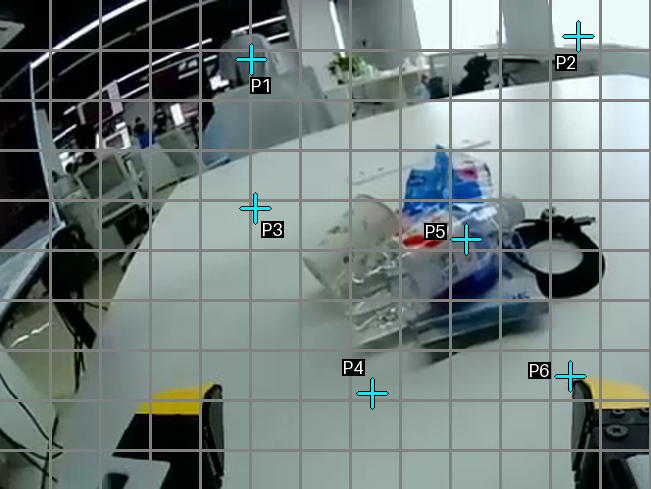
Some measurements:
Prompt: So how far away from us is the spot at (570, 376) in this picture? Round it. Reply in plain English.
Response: From the look of it, the spot at (570, 376) is 17 centimeters from the camera.

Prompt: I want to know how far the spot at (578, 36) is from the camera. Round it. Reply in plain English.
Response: Relative to the camera, the spot at (578, 36) sits at a depth of 182 centimeters.

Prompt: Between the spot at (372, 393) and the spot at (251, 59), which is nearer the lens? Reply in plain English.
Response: Between the spot at (251, 59) and the spot at (372, 393), the one that comes first in depth is the spot at (372, 393).

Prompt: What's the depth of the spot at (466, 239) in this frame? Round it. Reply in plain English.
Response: From the look of it, the spot at (466, 239) is 25 centimeters from the camera.

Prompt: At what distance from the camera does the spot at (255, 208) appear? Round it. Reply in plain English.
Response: The spot at (255, 208) lies at roughly 62 centimeters from the camera.

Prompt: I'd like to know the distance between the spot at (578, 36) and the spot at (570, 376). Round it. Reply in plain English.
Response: The distance from the spot at (578, 36) to the spot at (570, 376) is 299 centimeters.

